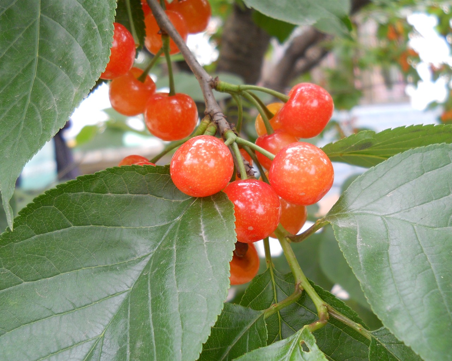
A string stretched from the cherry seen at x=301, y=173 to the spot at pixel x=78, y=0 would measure eight centimetres.
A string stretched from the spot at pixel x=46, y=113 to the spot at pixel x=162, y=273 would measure five centimetres.
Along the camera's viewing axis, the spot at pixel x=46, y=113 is sixteen centimetres out.
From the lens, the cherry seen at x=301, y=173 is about seventeen centimetres away.
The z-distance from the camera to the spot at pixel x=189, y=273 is sixteen centimetres.
